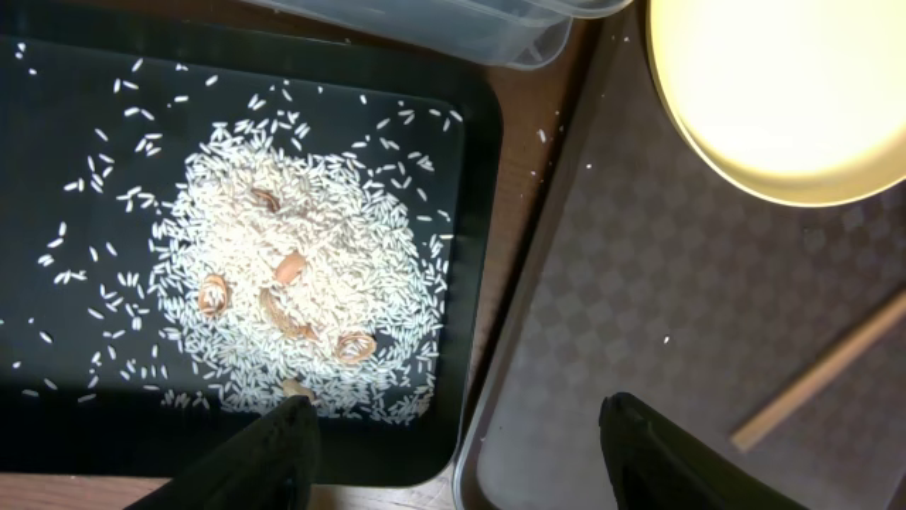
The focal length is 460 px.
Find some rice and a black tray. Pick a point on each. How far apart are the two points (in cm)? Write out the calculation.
Rice: at (320, 255), depth ≈ 21.9 cm
Black tray: at (479, 242), depth ≈ 21.5 cm
Gap across the image ≈ 7.6 cm
Depth gap = 21.9 - 21.5 = 0.4 cm
Distance = √(gap across the image² + depth gap²) = √(7.6² + 0.4²) = 7.6 cm
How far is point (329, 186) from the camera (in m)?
0.22
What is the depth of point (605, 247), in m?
0.24
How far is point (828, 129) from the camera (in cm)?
23.8
